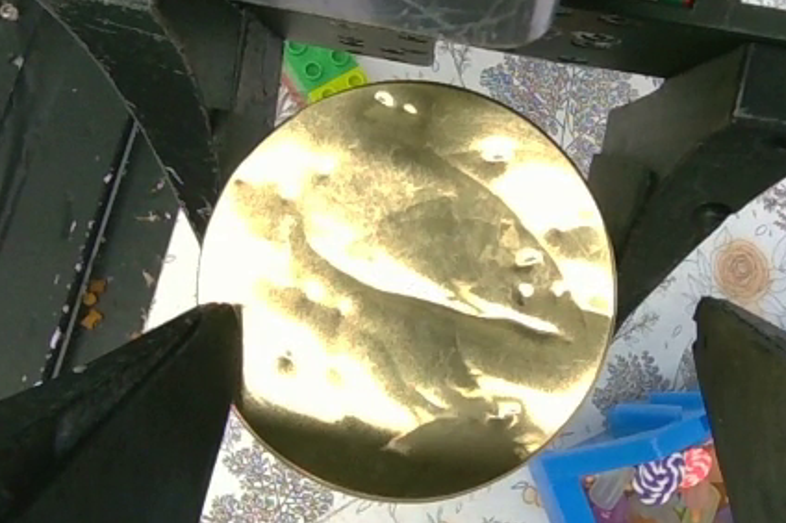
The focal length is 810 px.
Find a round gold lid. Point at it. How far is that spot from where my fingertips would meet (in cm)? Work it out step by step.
Where the fingertips would meet: at (462, 319), depth ≈ 14.9 cm
Round gold lid: at (408, 253), depth ≈ 15.7 cm
Forward = object depth - fingertip depth = 15.7 - 14.9 = 0.8 cm
Right of the fingertips ≈ -1.1 cm
Down from the fingertips ≈ -1.2 cm
Distance = √(forward² + right² + down²) = √(0.8² + (-1.1)² + (-1.2)²) = 1.8 cm
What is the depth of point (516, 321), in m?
0.157
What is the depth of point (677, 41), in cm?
12.8
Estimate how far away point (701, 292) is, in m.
0.495
